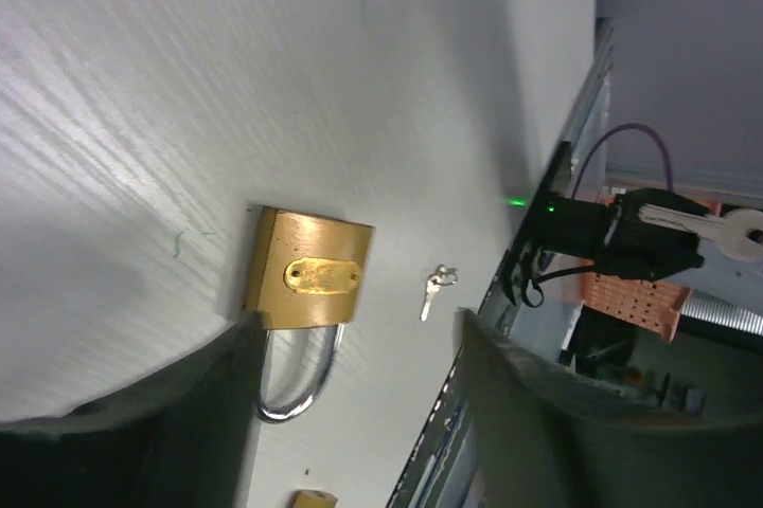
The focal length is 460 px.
the larger padlock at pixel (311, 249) side relative to gripper (left/right) = left
forward reach from the jaw tips to the key at pixel (432, 286) (centimeters) = 11.7
forward TCP travel left to the larger padlock (centimeters) = 4.6
the key at pixel (432, 286) left/right of gripper = right
